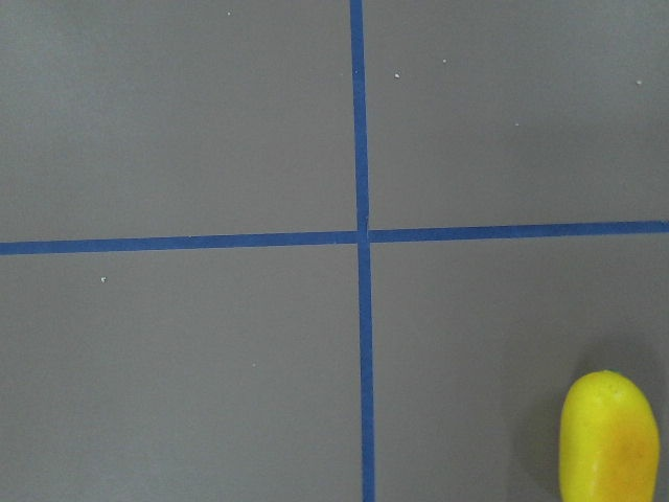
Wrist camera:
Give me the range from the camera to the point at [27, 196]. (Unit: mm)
398

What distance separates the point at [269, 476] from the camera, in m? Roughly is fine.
0.38

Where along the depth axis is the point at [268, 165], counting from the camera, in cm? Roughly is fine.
39

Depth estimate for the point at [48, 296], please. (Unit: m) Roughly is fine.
0.39

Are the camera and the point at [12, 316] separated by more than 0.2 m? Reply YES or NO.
YES

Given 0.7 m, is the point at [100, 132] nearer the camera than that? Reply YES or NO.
YES

